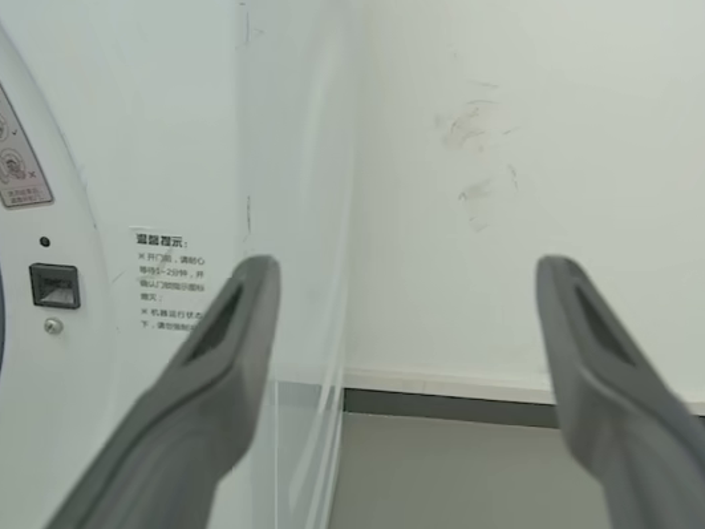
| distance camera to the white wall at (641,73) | 80.8cm |
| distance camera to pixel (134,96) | 26.9cm |
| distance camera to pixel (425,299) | 97.0cm |
